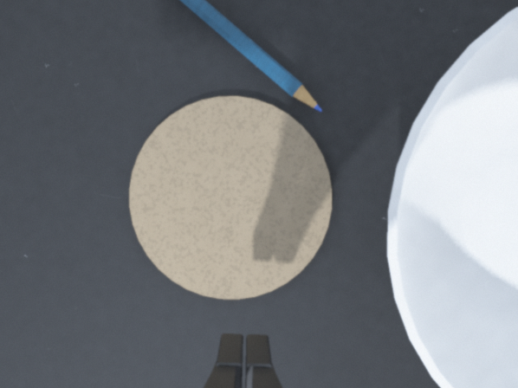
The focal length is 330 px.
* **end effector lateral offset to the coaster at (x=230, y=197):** left by 0.7 cm
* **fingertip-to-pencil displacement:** right by 0.0 cm, then up by 12.5 cm, then forward by 3.1 cm
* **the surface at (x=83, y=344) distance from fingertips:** 9.5 cm
